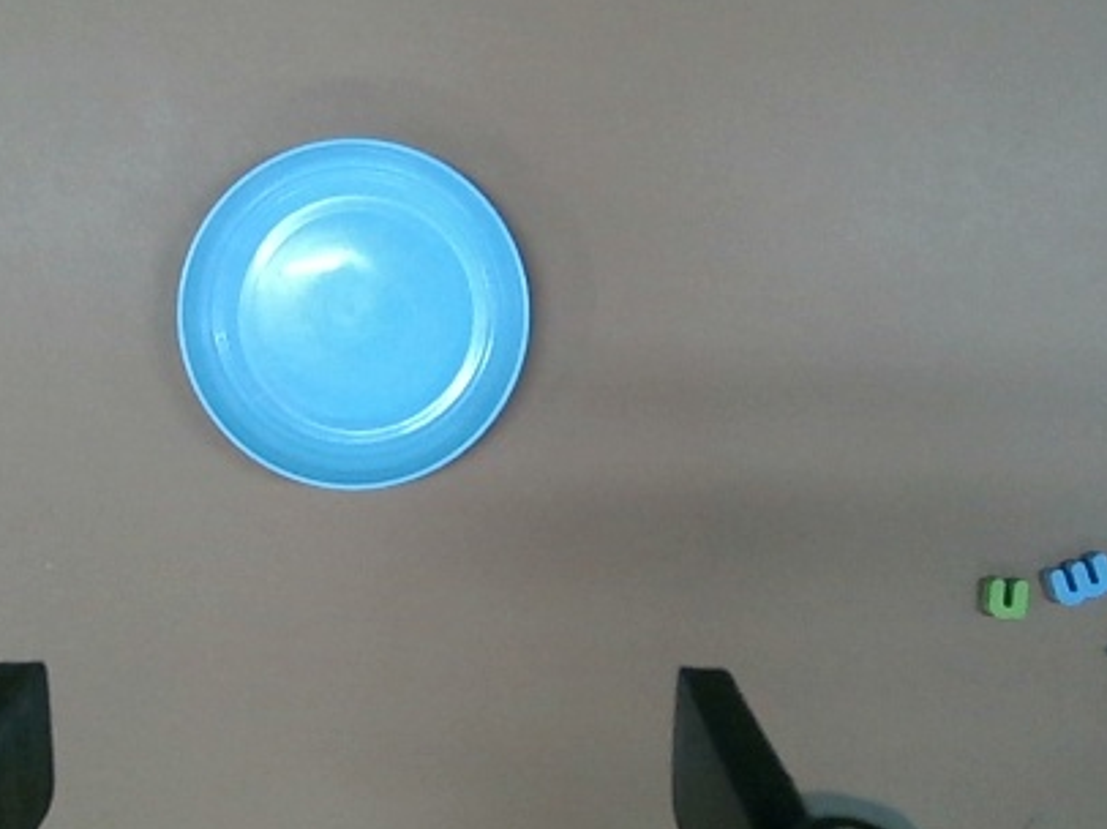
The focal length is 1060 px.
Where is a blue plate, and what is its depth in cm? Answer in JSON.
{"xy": [355, 290], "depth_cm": 62.1}
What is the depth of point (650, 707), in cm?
64.2
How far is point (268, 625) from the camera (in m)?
0.636
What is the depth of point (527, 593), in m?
0.637
